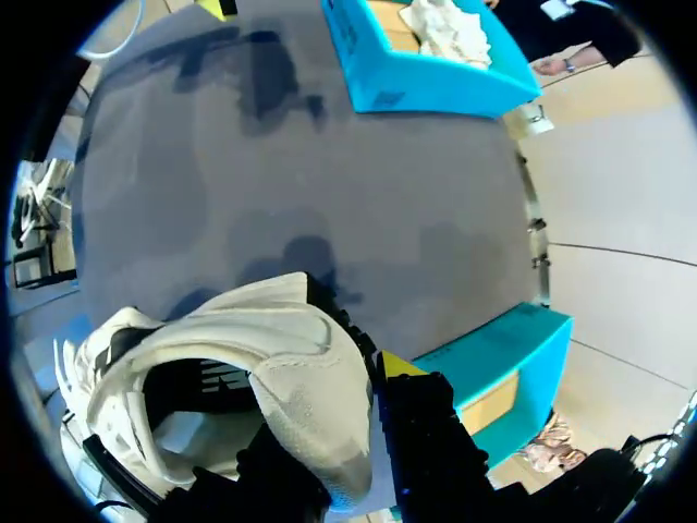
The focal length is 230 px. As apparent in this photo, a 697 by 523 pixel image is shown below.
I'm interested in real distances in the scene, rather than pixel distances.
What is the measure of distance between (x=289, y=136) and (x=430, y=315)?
0.35 metres

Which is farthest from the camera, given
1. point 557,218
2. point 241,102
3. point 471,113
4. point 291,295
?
point 557,218

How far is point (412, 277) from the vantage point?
345 mm

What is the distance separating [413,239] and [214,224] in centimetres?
28.9

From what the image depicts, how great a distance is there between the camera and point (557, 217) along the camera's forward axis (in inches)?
46.04

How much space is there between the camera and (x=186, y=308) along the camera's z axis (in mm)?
264

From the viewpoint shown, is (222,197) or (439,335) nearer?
(222,197)

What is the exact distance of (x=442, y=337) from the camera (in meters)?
0.38

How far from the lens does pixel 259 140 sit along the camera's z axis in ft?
0.86

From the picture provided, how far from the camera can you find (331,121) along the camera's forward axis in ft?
0.92

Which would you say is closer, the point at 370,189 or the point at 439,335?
the point at 370,189

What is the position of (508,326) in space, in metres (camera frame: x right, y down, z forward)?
(0.274, 0.111, 0.365)

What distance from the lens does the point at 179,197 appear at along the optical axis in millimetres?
241

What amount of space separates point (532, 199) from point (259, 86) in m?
1.86

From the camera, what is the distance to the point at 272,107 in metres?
0.26

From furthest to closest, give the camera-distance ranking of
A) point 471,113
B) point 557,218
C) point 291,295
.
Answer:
point 557,218 → point 471,113 → point 291,295

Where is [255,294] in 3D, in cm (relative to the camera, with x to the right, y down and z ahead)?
(-5.8, 1.4, 11.3)

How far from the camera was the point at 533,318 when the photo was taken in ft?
1.15

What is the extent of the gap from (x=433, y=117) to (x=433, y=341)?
38.9 centimetres

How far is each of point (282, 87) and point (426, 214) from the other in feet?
0.99

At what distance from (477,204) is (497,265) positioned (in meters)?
0.12

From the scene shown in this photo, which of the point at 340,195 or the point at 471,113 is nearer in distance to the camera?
the point at 340,195

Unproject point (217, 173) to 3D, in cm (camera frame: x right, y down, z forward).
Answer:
(-20.4, -13.1, 25.3)
